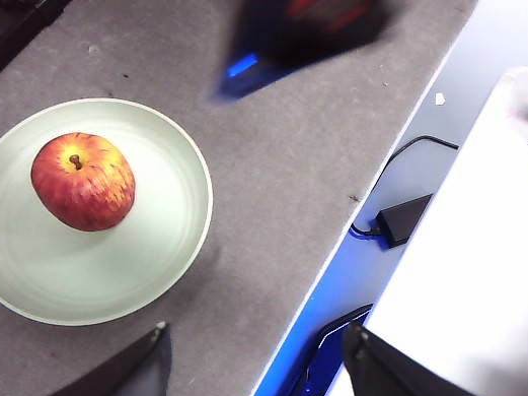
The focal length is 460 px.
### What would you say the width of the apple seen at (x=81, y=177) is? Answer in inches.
3.1

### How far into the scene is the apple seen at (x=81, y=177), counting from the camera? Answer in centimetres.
33.3

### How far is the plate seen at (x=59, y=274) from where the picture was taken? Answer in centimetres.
37.7

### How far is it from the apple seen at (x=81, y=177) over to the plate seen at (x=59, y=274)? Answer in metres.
0.092

